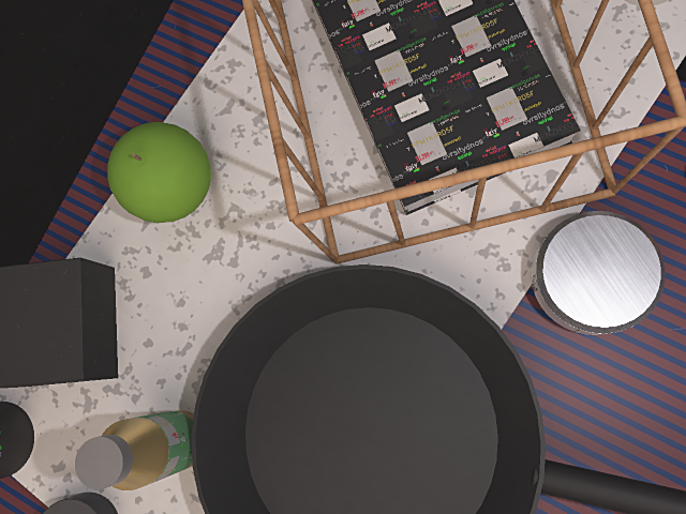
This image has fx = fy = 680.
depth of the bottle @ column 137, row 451 approximately 16.4 inches
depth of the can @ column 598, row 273 approximately 18.2 inches
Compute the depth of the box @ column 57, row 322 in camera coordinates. approximately 19.3 inches
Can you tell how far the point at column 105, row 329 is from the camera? approximately 20.5 inches
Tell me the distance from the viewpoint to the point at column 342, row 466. approximately 19.5 inches
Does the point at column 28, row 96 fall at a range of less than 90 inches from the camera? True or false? true
